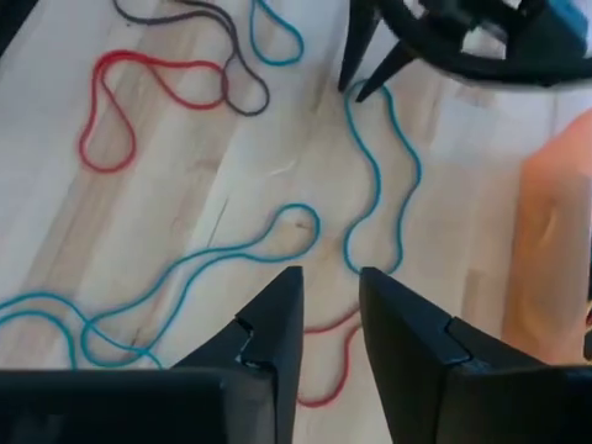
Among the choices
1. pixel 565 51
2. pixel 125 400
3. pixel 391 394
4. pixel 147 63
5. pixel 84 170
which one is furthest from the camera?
pixel 147 63

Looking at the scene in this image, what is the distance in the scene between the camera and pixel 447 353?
0.063 metres

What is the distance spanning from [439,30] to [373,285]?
186 millimetres

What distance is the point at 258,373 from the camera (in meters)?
0.054

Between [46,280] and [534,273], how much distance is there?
0.286 metres

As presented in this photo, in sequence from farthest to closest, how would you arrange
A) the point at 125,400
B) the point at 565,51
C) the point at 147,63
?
the point at 147,63, the point at 565,51, the point at 125,400

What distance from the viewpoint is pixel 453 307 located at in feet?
0.855

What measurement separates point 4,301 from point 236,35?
21.1 cm

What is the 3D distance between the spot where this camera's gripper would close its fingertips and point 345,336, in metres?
0.142

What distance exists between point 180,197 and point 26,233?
0.082m

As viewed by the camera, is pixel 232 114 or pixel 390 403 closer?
pixel 390 403

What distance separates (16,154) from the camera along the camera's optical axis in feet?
0.736

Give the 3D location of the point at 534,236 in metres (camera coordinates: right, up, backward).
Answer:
(0.159, -0.009, -0.264)

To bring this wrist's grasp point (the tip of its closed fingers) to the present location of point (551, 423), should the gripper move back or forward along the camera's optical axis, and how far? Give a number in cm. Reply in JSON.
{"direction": "back", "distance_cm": 6.9}

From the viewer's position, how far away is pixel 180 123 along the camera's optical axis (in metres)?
0.250

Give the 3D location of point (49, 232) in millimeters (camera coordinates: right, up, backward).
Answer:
(-133, -6, -218)

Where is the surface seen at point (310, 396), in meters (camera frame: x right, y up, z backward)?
(0.008, -0.099, -0.227)

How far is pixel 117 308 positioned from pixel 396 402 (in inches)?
7.04

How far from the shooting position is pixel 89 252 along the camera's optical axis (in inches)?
8.67

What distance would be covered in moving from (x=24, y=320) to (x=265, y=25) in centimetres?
23.4

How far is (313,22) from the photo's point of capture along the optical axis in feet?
0.955

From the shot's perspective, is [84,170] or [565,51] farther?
[84,170]

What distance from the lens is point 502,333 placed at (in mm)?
263

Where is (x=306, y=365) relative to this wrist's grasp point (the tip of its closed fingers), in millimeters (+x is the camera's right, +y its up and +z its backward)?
(-6, -65, -122)

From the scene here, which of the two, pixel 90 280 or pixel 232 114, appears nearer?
pixel 90 280

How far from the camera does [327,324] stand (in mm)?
239

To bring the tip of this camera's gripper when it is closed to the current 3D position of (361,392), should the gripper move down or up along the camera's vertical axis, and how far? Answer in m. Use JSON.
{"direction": "down", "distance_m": 0.082}
